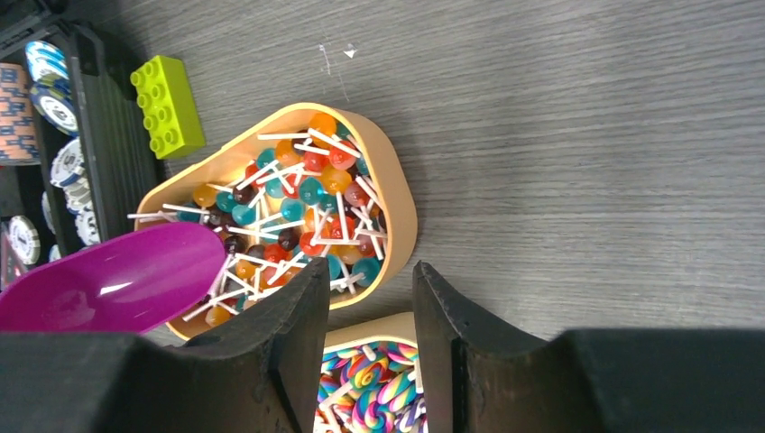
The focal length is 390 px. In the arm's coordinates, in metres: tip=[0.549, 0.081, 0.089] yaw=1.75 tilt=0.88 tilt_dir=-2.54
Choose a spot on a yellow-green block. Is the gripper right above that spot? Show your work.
Yellow-green block: at (161, 81)
Where the gripper would land: (404, 254)
Offset right in the picture ≈ -0.184 m
Offset up in the picture ≈ 0.104 m
Picture right, in the arm's axes = (cos(yaw), sin(yaw)) = (cos(1.75), sin(1.75)) = (-0.178, 0.984)
Picture up, in the arm's axes = (-sin(yaw), cos(yaw)) = (-0.984, -0.178)
Move = offset right × picture right + offset up × picture up = -0.184 × (-0.178, 0.984) + 0.104 × (-0.984, -0.178) = (-0.070, -0.200) m
New position = tip + move = (0.549, 0.081) + (-0.070, -0.200) = (0.479, -0.119) m
Length of the move = √((-0.070)² + (-0.200)²) = 0.212 m
Lined up (within 0.02 m)? 0.212 ≥ 0.02, so no
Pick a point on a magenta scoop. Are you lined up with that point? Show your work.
Magenta scoop: at (118, 288)
Where the gripper would land: (404, 254)
Offset right in the picture ≈ -0.165 m
Offset up in the picture ≈ -0.027 m
Picture right, in the arm's axes = (cos(yaw), sin(yaw)) = (cos(1.75), sin(1.75)) = (-0.178, 0.984)
Picture up, in the arm's axes = (-sin(yaw), cos(yaw)) = (-0.984, -0.178)
Move = offset right × picture right + offset up × picture up = -0.165 × (-0.178, 0.984) + (-0.027) × (-0.984, -0.178) = (0.056, -0.158) m
New position = tip + move = (0.549, 0.081) + (0.056, -0.158) = (0.605, -0.077) m
Length of the move = √(0.056² + (-0.158)²) = 0.168 m
Lined up (within 0.02 m)? 0.168 ≥ 0.02, so no
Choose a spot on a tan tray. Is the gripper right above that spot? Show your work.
Tan tray: at (221, 167)
Where the gripper would land: (404, 254)
Offset right in the picture ≈ -0.125 m
Offset up in the picture ≈ 0.043 m
Picture right, in the arm's axes = (cos(yaw), sin(yaw)) = (cos(1.75), sin(1.75)) = (-0.178, 0.984)
Picture up, in the arm's axes = (-sin(yaw), cos(yaw)) = (-0.984, -0.178)
Move = offset right × picture right + offset up × picture up = -0.125 × (-0.178, 0.984) + 0.043 × (-0.984, -0.178) = (-0.020, -0.131) m
New position = tip + move = (0.549, 0.081) + (-0.020, -0.131) = (0.529, -0.050) m
Length of the move = √((-0.020)² + (-0.131)²) = 0.133 m
Lined up (within 0.02 m)? 0.133 ≥ 0.02, so no
